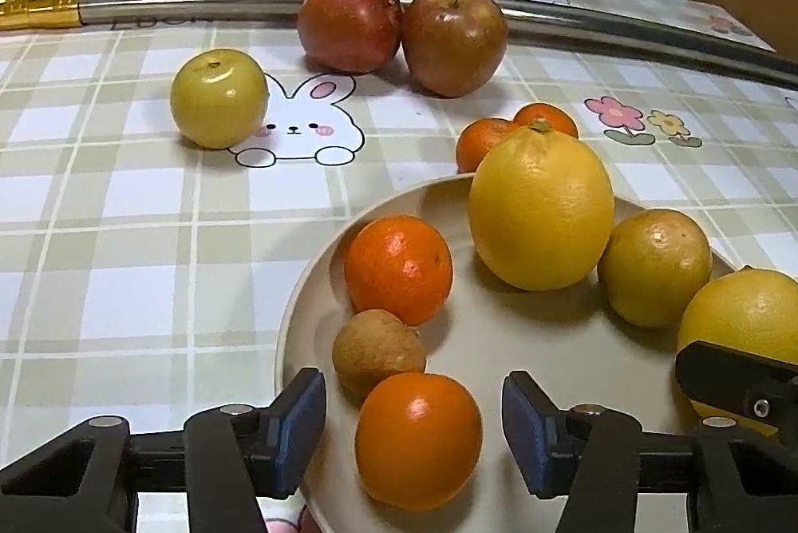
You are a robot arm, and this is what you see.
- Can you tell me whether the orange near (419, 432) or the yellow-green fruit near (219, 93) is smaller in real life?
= orange
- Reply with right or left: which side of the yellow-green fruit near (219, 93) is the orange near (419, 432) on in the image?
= right
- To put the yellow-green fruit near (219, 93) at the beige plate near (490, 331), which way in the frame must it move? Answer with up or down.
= down
